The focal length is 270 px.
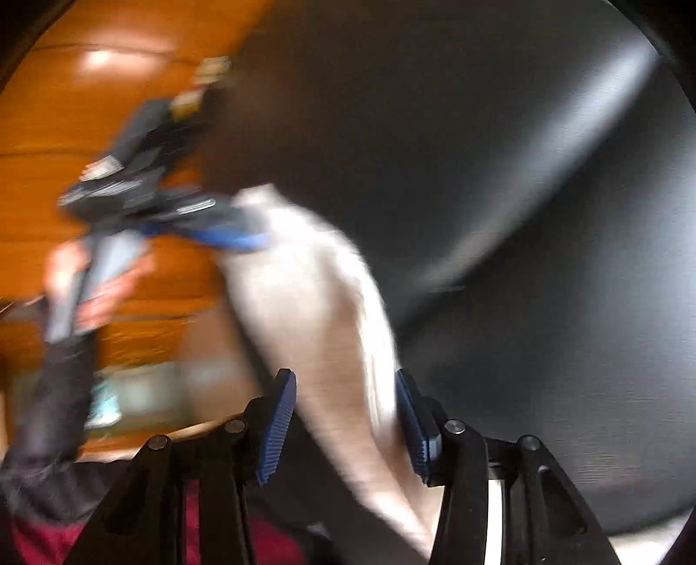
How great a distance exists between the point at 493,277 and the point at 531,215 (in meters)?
0.041

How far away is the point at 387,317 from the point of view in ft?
0.547

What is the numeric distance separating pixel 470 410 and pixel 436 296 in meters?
0.069

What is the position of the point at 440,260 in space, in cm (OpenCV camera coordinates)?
(5.6, -2.4, 14.4)

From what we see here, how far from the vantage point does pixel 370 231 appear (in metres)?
0.174

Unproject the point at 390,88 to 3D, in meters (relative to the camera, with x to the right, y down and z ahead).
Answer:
(0.038, -0.168, 0.156)

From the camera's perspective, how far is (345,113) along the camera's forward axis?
18.6 centimetres

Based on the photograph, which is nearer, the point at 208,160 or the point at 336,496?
the point at 336,496

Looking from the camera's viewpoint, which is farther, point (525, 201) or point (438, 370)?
point (438, 370)

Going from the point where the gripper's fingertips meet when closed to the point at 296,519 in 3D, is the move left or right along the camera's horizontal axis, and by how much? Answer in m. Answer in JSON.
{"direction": "left", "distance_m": 0.056}

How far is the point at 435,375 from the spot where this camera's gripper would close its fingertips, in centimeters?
5.6

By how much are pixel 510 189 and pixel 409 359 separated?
0.116m

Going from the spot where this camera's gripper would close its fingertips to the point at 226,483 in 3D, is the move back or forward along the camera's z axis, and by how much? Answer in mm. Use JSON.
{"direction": "back", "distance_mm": 78}

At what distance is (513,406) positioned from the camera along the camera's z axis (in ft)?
0.375

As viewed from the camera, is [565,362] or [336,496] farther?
[336,496]

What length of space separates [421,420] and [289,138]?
0.270 metres

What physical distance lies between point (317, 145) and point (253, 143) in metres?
0.132

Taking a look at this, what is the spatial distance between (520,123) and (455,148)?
4.6 cm

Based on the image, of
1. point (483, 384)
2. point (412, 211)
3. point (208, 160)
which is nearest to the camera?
point (483, 384)

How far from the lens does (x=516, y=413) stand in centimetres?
11.3

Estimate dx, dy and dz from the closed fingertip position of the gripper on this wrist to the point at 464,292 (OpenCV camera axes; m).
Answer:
(0.065, -0.042, 0.006)

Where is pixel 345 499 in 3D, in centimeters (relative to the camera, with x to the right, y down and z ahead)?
(0.3, 17.4, 19.1)

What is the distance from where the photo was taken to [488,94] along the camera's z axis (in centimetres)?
11.1

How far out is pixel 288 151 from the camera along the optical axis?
0.233 metres

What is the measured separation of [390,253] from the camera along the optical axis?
0.165 m

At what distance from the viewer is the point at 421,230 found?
0.151 m

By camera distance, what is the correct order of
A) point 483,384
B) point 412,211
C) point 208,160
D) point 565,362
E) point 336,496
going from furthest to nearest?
point 208,160
point 336,496
point 412,211
point 483,384
point 565,362
